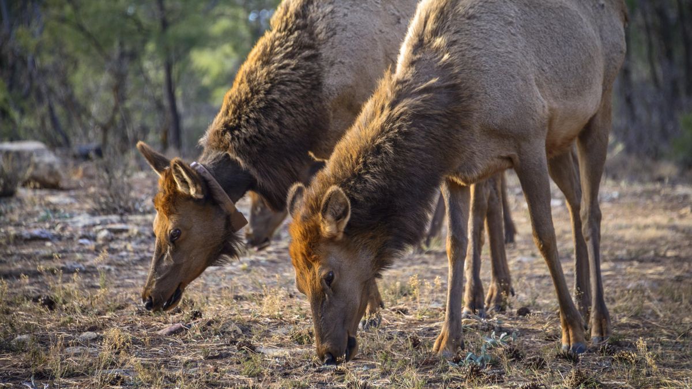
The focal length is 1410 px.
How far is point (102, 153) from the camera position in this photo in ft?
83.7

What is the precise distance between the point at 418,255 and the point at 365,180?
8175 mm

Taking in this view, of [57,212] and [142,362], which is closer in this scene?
[142,362]

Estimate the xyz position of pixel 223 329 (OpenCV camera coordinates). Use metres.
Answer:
(-0.98, 1.08, 11.32)

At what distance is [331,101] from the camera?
12.6m

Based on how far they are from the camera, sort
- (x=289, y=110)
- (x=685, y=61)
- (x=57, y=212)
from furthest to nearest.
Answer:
(x=685, y=61), (x=57, y=212), (x=289, y=110)

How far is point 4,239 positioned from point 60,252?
947 mm

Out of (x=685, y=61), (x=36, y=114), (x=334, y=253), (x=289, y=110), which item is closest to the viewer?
(x=334, y=253)

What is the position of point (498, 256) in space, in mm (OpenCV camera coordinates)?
(1455, 594, 13461)

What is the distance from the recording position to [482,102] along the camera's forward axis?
10195 mm

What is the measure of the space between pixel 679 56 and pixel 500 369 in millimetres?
39904

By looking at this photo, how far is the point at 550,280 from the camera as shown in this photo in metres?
15.4

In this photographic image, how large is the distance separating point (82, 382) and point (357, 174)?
2284 millimetres

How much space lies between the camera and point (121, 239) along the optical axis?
1745 centimetres

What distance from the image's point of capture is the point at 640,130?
37.2m

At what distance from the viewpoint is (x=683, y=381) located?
9.06 metres

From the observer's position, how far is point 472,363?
9437 mm

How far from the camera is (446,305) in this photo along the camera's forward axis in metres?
12.4

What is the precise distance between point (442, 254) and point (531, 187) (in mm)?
7298

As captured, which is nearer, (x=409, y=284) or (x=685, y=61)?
(x=409, y=284)

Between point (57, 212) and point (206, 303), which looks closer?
point (206, 303)

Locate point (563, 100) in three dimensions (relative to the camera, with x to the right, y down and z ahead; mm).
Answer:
(1755, -758, 11375)

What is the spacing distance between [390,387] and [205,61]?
151 feet
